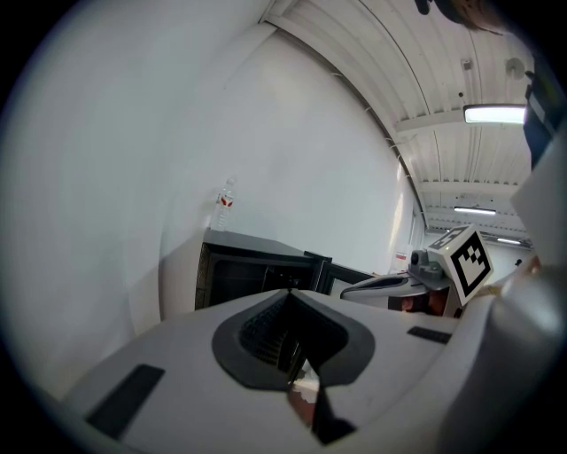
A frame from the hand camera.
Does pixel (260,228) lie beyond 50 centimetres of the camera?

Yep.

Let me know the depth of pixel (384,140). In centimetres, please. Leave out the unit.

144.8

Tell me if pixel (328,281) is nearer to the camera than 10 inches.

Nope.

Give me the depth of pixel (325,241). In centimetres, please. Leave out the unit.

96.3

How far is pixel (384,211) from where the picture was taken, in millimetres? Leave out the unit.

1503

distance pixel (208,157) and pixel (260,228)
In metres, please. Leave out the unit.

0.430

